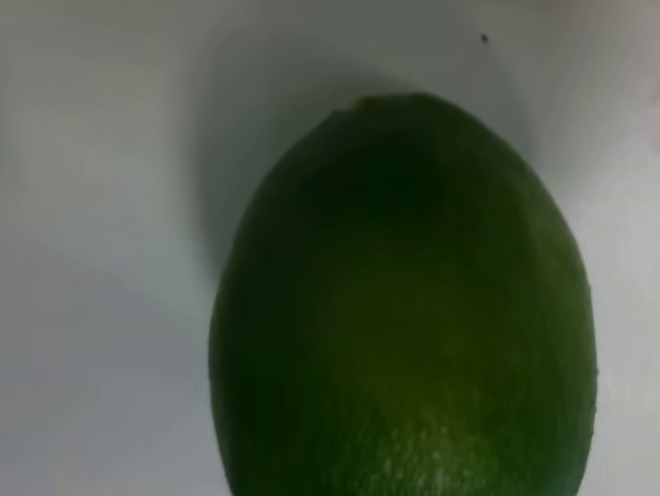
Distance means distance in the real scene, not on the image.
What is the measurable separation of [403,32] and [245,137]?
39 mm

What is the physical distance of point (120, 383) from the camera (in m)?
0.196

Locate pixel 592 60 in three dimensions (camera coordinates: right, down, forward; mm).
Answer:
(45, -32, 148)

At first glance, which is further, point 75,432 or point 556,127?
point 75,432

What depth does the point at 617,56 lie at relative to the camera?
0.147 m

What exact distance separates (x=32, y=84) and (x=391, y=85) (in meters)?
0.073

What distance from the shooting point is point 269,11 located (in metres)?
0.161

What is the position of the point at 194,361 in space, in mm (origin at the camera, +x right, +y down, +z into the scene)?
(-31, 26, 191)

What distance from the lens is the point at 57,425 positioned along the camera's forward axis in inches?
8.05

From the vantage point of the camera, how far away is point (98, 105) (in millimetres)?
172

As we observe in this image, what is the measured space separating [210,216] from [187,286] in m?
0.017

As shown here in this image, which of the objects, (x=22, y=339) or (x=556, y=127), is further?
(x=22, y=339)

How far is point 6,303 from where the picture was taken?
19.4 cm

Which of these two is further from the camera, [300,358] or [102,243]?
[102,243]

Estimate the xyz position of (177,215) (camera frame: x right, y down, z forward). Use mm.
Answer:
(-33, -7, 180)

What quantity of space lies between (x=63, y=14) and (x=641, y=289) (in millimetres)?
125

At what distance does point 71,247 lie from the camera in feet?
0.608

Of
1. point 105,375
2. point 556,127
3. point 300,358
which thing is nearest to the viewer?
point 300,358

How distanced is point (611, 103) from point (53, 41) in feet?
0.353

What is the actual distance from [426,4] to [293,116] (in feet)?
0.114

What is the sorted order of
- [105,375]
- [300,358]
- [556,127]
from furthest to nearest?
[105,375], [556,127], [300,358]

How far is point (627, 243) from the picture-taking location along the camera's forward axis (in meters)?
0.162

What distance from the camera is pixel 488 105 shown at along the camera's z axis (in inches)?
6.11
